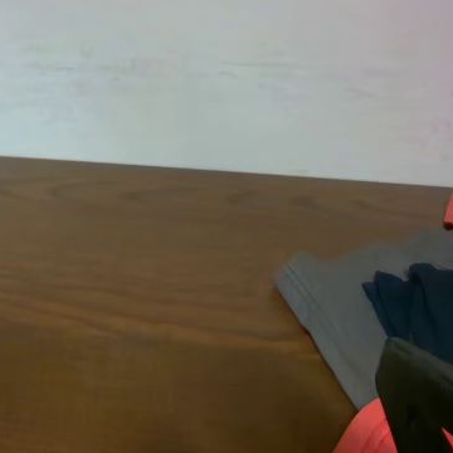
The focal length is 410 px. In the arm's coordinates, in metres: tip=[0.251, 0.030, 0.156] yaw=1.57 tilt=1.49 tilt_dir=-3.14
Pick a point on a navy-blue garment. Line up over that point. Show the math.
Navy-blue garment: at (436, 308)
Going straight down, the gripper lands: below the image
Offset right in the image ~ 0.218 m
Offset up in the image ~ 0.199 m
Image right, in the arm's axes = (cos(yaw), sin(yaw)) = (cos(1.57), sin(1.57)) = (0.001, 1.000)
Image up, in the arm's axes = (-sin(yaw), cos(yaw)) = (-1.000, 0.001)
Move = offset right * image right + offset up * image up = 0.218 * (0.001, 1.000) + 0.199 * (-1.000, 0.001) = (-0.199, 0.218) m
Goal = tip + move = (0.251, 0.030) + (-0.199, 0.218) = (0.052, 0.248) m
Length of the move = sqrt((-0.199)**2 + 0.218**2) = 0.295 m
Lined up before the move (within 0.02 m)? 0.295 >= 0.02, so no
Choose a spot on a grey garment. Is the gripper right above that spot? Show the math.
Grey garment: at (318, 283)
Going straight down, the gripper lands: below the image
Offset right in the image ~ 0.132 m
Offset up in the image ~ 0.240 m
Image right, in the arm's axes = (cos(yaw), sin(yaw)) = (cos(1.57), sin(1.57)) = (0.001, 1.000)
Image up, in the arm's axes = (-sin(yaw), cos(yaw)) = (-1.000, 0.001)
Move = offset right * image right + offset up * image up = 0.132 * (0.001, 1.000) + 0.240 * (-1.000, 0.001) = (-0.240, 0.132) m
Goal = tip + move = (0.251, 0.030) + (-0.240, 0.132) = (0.011, 0.162) m
Length of the move = sqrt((-0.240)**2 + 0.132**2) = 0.274 m
Lined up (within 0.02 m)? 0.274 >= 0.02, so no
